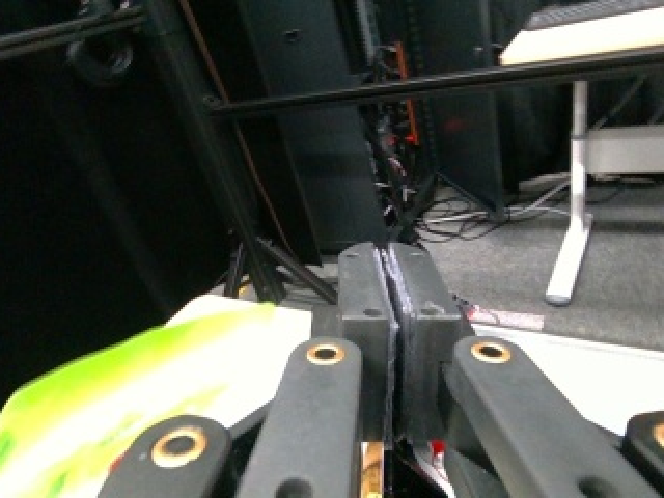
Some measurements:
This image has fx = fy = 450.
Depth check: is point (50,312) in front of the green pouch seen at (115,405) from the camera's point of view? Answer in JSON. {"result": false}
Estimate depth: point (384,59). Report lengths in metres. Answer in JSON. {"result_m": 1.833}
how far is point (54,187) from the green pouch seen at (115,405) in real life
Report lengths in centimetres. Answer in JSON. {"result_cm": 113.2}
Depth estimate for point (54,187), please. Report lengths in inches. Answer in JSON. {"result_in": 45.1}
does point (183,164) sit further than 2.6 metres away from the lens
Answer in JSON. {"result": false}
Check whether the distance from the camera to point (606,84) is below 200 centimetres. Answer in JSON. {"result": true}
